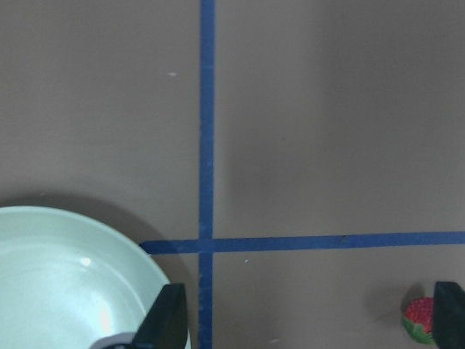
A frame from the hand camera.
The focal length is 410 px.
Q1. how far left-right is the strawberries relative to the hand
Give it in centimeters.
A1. 8.7 centimeters to the right

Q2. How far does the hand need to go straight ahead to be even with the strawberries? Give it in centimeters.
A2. 12.5 centimeters

